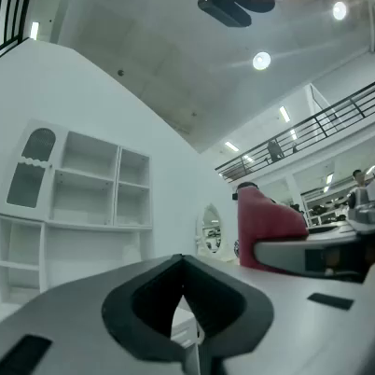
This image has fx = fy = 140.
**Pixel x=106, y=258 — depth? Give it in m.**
The depth is 0.895 metres.

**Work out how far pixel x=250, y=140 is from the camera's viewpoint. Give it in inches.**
Depth: 193.0 inches.

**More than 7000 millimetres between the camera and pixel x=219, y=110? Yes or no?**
No

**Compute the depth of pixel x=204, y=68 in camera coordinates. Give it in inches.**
Maybe 132.8 inches.

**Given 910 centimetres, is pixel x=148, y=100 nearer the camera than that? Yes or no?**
Yes

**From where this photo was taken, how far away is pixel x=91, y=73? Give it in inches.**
Maybe 53.2 inches.

